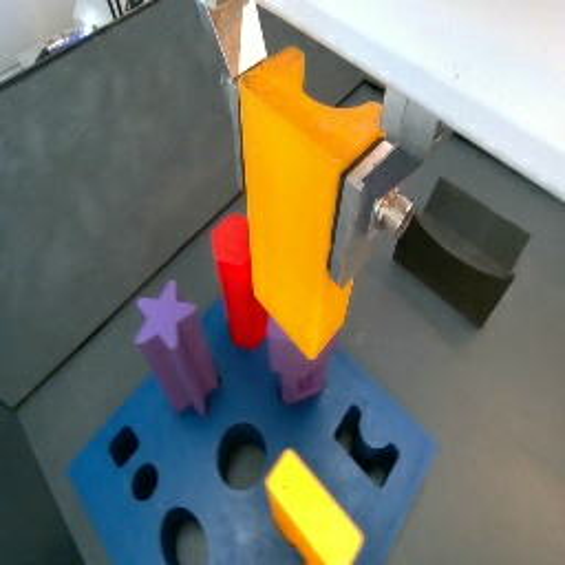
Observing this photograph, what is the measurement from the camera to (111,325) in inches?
16.45

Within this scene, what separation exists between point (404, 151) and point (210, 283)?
36.0 centimetres

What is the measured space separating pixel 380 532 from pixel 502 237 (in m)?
0.318

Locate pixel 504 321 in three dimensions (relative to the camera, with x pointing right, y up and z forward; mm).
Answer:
(268, -32, 403)

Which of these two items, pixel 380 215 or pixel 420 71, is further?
pixel 380 215

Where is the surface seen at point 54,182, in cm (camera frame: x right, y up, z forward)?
(-24.8, 8.6, 38.2)

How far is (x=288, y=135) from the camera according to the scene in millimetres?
119

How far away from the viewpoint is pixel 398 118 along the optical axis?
0.318 ft

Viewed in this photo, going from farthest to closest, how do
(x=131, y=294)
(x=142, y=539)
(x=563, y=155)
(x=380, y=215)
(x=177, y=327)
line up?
(x=131, y=294) → (x=142, y=539) → (x=177, y=327) → (x=380, y=215) → (x=563, y=155)

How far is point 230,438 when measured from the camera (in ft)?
1.055

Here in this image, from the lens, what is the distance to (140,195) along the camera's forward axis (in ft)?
1.408

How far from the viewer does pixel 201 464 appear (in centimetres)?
29.4

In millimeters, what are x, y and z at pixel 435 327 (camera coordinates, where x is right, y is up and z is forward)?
(187, -38, 402)

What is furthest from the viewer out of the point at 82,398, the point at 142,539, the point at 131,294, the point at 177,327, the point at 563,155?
the point at 131,294

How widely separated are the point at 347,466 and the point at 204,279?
24.8 cm

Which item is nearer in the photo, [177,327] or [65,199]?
[177,327]

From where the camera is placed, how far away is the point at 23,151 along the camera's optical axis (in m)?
0.367

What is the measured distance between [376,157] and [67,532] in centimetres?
36.7

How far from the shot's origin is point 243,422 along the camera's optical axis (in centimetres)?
31.1

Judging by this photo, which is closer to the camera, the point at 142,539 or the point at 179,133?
the point at 142,539

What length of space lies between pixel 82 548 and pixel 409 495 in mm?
292

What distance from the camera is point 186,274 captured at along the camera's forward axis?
0.448 meters

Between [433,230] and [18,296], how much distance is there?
0.499 m
